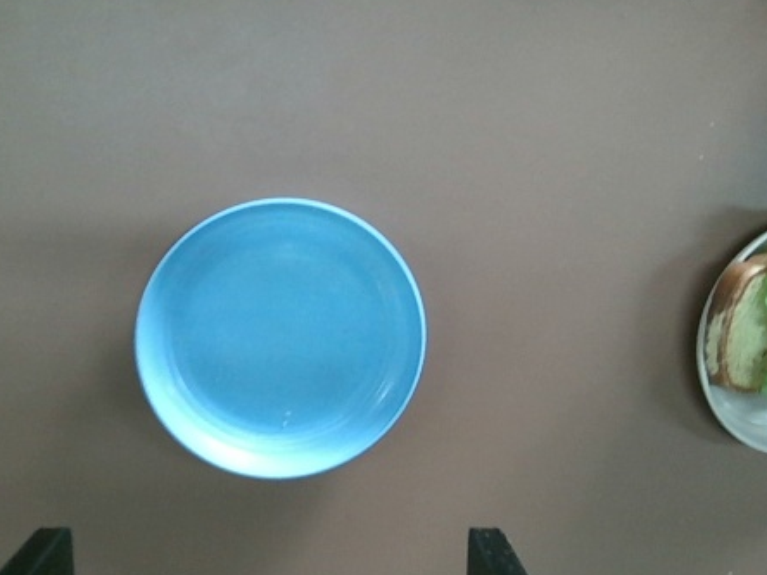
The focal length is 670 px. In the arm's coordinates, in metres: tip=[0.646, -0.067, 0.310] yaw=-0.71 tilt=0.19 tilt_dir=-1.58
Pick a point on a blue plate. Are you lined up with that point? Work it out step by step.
Blue plate: pixel (280, 320)
Going straight down, the gripper lands at: (244, 276)
Error right in the image ≈ 0.024 m
Error up in the image ≈ -0.032 m
Image right, in the arm's axes = (cos(yaw), sin(yaw)) = (cos(-0.71), sin(-0.71)) = (0.758, -0.652)
Image up, in the arm's axes = (-sin(yaw), cos(yaw)) = (0.652, 0.758)
Move = error right × image right + error up × image up = 0.024 × (0.758, -0.652) + (-0.032) × (0.652, 0.758) = (-0.003, -0.040) m
Target = tip + move = (0.646, -0.067) + (-0.003, -0.040) = (0.643, -0.107) m
Length of the move = √((-0.003)² + (-0.040)²) = 0.040 m
Lined up (within 0.02 m)? 0.040 ≥ 0.02, so no
